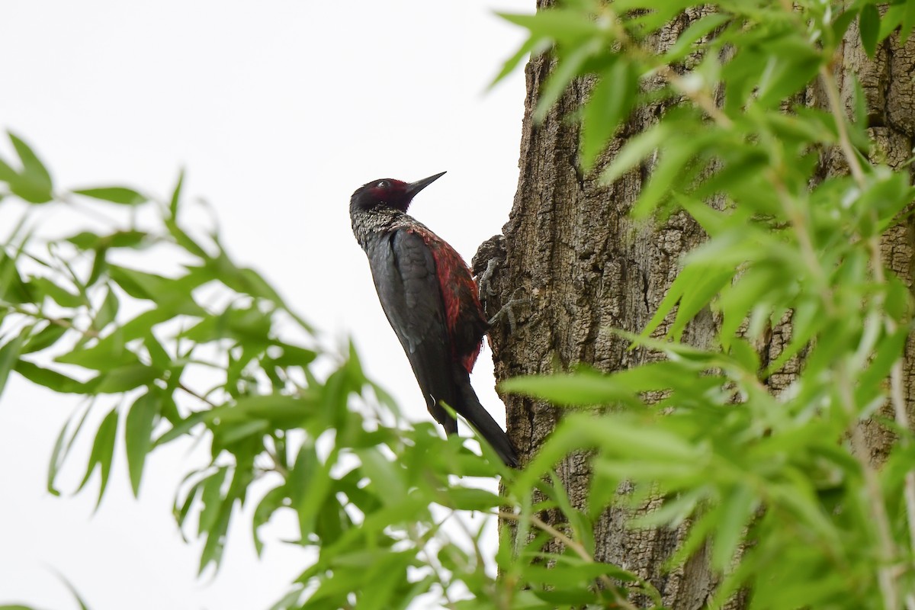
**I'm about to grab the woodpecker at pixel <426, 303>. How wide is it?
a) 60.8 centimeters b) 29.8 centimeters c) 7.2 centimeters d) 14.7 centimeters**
c

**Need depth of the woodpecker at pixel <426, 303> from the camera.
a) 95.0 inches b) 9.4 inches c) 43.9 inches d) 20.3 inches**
c

